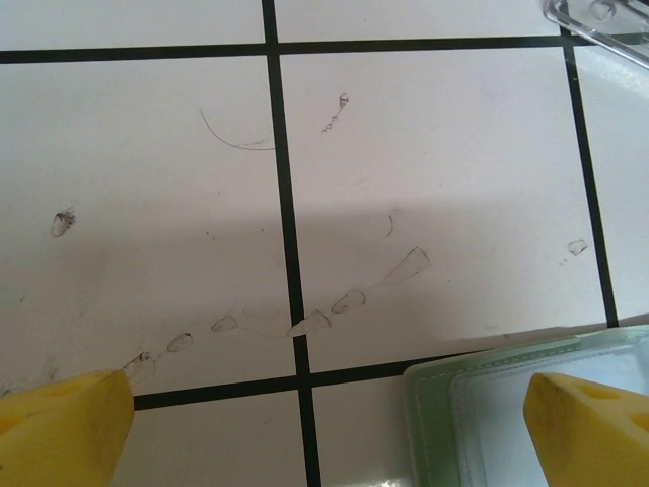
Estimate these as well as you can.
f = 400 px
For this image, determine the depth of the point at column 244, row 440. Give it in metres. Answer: about 0.111 metres
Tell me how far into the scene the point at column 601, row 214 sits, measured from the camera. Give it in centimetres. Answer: about 13.0 centimetres
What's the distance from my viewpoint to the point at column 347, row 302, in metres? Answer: about 0.118 metres
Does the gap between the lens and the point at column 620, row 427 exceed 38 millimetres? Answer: yes
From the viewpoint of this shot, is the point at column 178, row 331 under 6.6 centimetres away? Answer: no
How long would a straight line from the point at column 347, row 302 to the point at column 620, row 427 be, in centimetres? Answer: about 6.8 centimetres
